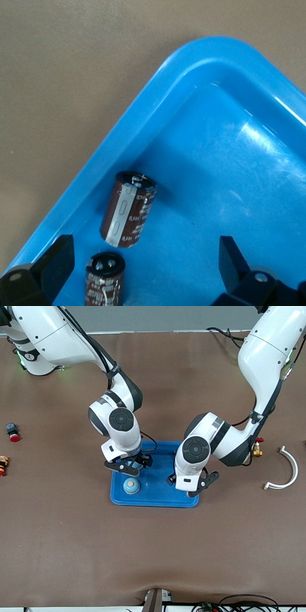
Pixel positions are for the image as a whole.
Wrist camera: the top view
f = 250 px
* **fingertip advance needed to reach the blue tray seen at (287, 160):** 1.3 centimetres
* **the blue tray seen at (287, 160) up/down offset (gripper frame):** 5.8 centimetres up
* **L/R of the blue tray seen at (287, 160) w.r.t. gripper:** right
